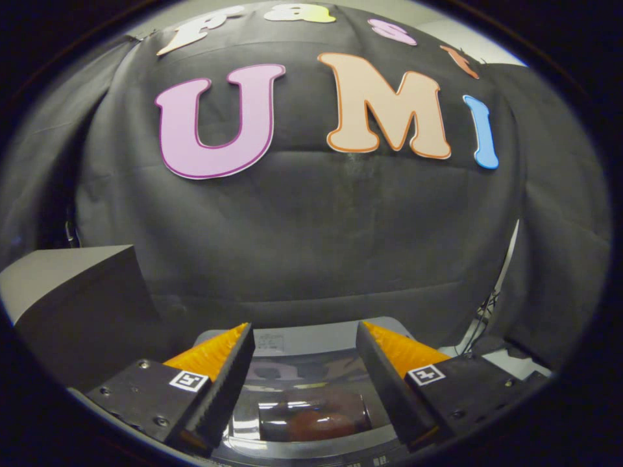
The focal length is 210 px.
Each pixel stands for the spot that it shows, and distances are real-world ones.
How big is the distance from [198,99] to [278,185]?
0.978 feet

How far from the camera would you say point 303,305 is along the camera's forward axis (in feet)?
1.521

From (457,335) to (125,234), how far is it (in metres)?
1.218

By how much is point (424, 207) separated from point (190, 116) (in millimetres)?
567

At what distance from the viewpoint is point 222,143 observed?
1.166 feet

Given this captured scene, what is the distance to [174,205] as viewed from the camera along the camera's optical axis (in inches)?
14.80

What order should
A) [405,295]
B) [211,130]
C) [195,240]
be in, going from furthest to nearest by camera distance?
[405,295] > [195,240] > [211,130]

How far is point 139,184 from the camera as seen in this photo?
0.352 meters

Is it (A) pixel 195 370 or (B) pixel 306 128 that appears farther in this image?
(B) pixel 306 128

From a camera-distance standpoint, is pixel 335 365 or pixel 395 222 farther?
pixel 395 222

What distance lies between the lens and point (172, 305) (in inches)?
16.83

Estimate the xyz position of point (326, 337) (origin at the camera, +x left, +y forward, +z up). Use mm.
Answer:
(-24, 287, -181)

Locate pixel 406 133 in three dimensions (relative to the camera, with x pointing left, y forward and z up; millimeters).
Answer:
(-209, 385, 254)

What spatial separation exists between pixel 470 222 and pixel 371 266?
34.0 centimetres

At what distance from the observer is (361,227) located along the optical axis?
43.4 cm

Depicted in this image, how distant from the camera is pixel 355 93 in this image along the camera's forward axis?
34.5cm

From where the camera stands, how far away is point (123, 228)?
0.367 m
